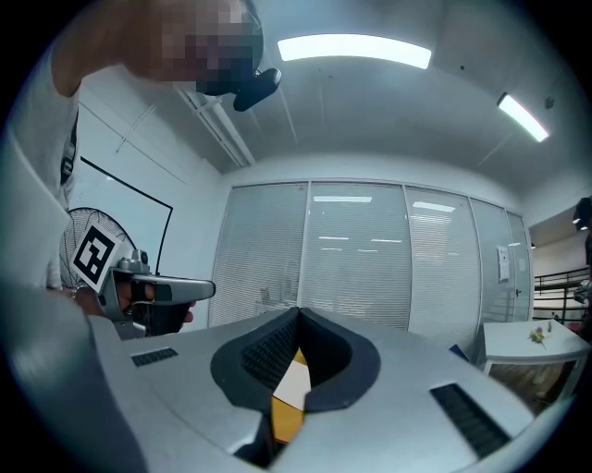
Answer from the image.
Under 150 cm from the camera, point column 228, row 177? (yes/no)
no
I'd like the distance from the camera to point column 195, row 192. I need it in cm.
around 158 cm
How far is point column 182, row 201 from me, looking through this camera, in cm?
around 142 cm
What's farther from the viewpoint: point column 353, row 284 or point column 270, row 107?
point column 270, row 107
